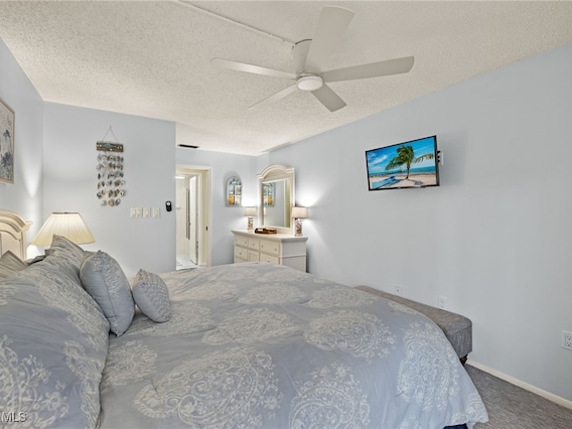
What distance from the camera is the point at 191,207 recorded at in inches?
264

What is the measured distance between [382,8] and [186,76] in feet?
5.25

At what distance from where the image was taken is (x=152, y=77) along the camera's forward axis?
242 cm

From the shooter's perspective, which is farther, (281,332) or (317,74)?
(317,74)

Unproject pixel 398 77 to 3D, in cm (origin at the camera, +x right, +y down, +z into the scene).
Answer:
(97, -119, 248)

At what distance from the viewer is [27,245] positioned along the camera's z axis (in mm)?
2300

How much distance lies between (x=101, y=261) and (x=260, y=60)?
1784 mm

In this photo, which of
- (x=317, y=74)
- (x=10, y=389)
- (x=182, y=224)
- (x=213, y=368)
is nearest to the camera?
(x=10, y=389)

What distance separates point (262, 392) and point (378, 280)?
269 cm

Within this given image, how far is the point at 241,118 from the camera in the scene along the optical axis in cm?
351

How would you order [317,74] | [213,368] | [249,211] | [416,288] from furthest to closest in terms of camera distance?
[249,211], [416,288], [317,74], [213,368]

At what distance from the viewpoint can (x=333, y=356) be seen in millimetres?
1167

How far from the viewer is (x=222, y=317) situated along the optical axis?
150 cm

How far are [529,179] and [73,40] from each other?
11.3 feet

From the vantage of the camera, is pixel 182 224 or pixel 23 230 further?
pixel 182 224

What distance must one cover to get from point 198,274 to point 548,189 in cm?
271

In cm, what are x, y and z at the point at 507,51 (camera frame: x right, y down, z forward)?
(161, -119, 211)

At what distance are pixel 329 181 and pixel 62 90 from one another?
3211mm

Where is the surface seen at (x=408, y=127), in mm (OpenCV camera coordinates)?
(1301, -930, 3051)

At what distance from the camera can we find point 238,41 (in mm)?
1932

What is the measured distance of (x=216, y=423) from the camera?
0.87 m

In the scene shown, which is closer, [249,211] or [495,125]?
[495,125]

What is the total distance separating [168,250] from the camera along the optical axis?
3631mm
